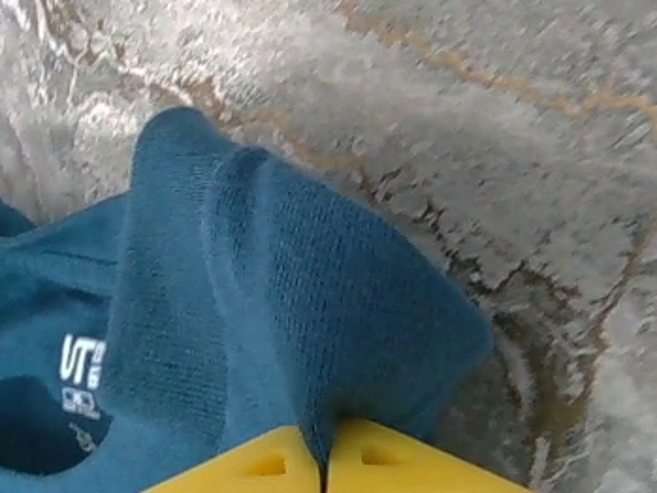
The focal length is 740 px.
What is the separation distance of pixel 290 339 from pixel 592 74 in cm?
6.6

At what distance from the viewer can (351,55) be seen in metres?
0.149

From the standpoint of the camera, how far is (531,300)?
0.424 ft

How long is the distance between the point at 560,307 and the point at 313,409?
5.4 cm

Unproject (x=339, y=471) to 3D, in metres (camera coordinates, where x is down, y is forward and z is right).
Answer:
(0.023, 0.078, 0.001)

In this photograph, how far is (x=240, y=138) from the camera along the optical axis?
0.174 m

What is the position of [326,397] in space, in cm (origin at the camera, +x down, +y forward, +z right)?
(1.9, 9.4, 0.0)

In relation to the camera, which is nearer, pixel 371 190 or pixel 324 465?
pixel 324 465

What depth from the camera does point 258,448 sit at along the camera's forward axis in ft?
0.278

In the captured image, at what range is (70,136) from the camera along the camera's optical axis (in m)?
0.224

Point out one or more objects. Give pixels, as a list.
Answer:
- small white-lettered label (85, 360)

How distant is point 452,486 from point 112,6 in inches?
6.88

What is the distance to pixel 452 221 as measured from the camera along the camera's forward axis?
0.453 ft

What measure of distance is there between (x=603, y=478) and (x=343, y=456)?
63 millimetres

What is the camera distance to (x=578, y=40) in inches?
4.67

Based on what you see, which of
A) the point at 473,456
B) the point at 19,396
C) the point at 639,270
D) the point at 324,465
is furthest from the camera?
the point at 19,396

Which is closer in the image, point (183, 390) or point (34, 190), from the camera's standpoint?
point (183, 390)

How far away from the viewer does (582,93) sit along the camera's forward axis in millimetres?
119
